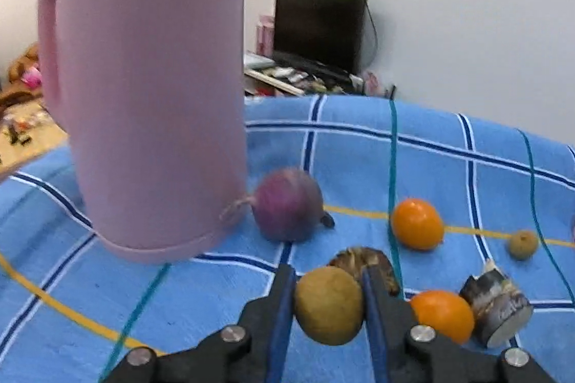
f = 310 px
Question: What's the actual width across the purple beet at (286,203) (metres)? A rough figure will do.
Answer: 0.05 m

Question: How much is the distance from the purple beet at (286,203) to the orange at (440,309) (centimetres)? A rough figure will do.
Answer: 12 cm

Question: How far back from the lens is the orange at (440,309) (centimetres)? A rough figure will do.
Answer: 15 cm

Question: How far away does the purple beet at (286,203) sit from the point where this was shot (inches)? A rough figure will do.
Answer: 8 in

